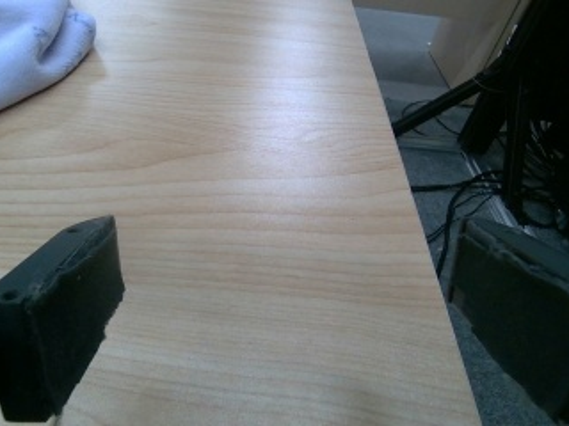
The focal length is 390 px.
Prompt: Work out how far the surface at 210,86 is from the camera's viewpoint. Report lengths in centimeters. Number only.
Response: 24.8

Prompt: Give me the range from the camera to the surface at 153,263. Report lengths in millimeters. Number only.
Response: 149

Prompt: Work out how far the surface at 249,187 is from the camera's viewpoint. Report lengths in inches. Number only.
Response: 7.3

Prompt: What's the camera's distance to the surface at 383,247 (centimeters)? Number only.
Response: 17.0

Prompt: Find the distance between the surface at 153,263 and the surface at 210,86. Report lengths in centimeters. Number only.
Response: 14.3

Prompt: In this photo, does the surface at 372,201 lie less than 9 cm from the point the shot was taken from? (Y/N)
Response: N.

